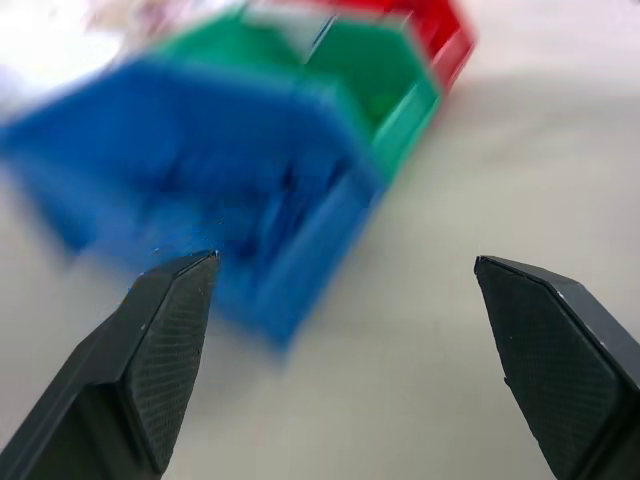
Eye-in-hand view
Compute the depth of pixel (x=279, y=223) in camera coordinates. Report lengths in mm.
Approx. 212 millimeters
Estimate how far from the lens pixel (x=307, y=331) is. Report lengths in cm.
Approx. 19.1 centimeters
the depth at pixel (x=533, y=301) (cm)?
Approx. 7.6 centimeters
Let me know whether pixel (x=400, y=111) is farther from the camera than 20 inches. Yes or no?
No
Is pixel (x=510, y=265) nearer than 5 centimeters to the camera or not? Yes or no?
No
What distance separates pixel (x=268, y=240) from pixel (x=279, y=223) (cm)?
Approx. 1.2 centimeters
